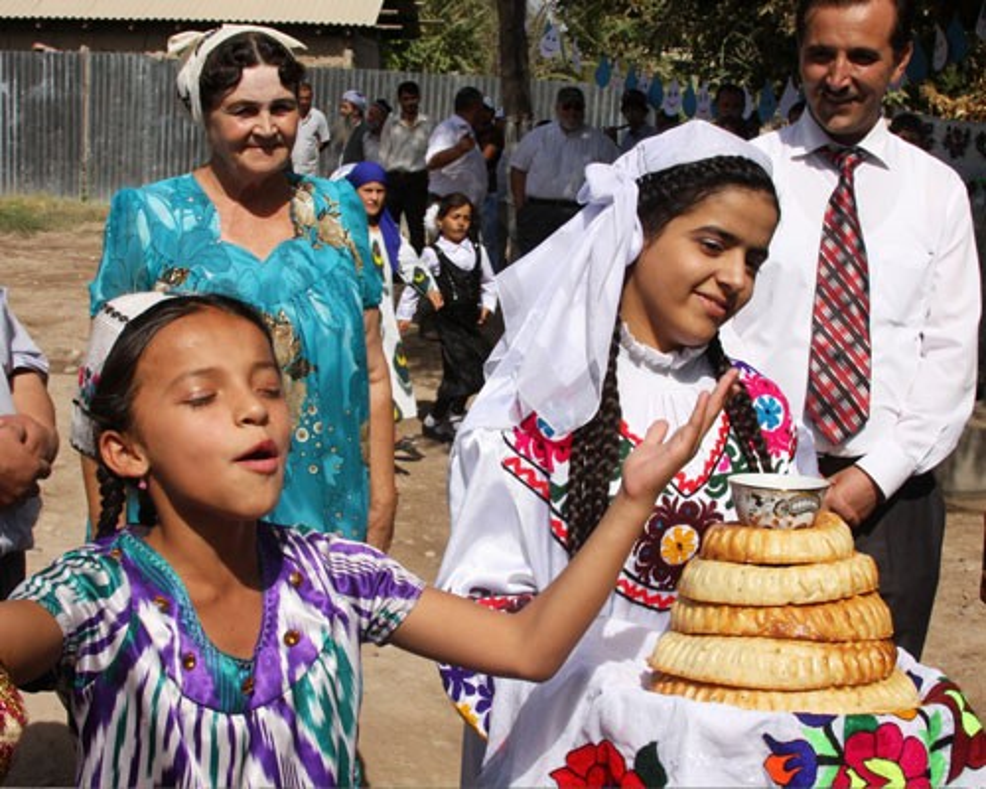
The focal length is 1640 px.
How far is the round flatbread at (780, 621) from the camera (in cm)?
260.2
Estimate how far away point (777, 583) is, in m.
2.611
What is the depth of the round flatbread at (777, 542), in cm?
265.6
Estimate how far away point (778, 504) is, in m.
2.717
